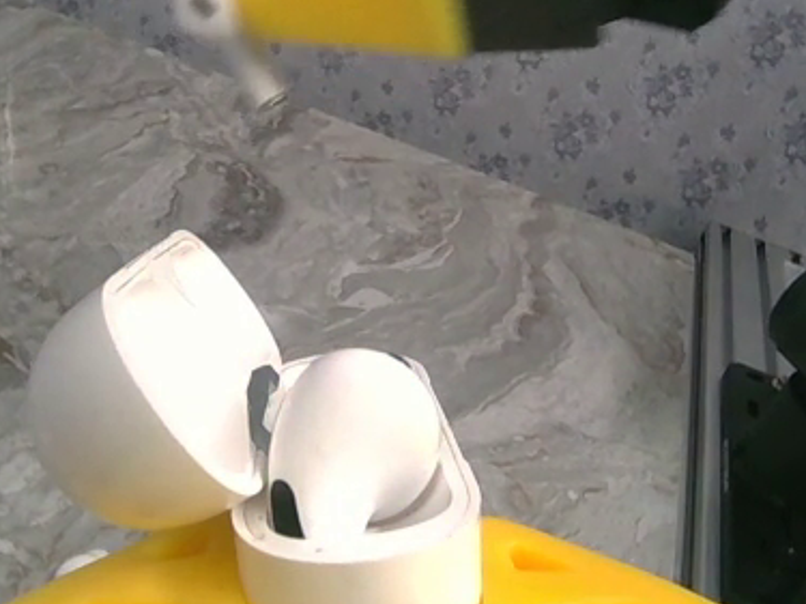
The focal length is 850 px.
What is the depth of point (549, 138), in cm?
74.9
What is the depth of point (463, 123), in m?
0.772
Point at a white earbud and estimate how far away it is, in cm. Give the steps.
Pixel: (357, 422)
Edges: (353, 349), (353, 538)
Size in pixels = 538 - 349 = 189 px
Actual size: about 1.6 cm
Depth = focal length * actual size / size in pixels = 850 * 1.6 / 189 = 7.2 cm
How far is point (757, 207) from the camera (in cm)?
71.1
